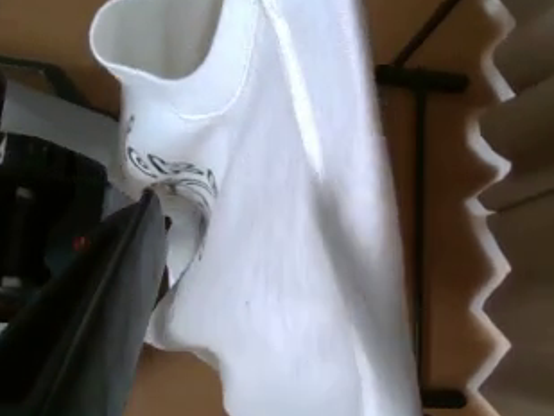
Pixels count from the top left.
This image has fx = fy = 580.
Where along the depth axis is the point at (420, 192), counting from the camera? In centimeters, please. 127.6 cm
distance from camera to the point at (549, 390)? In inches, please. 42.7 in
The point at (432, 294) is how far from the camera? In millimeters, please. 1246 mm
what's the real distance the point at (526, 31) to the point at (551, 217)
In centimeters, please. 41.0 cm
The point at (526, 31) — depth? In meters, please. 1.203 m
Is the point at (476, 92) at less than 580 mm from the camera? no
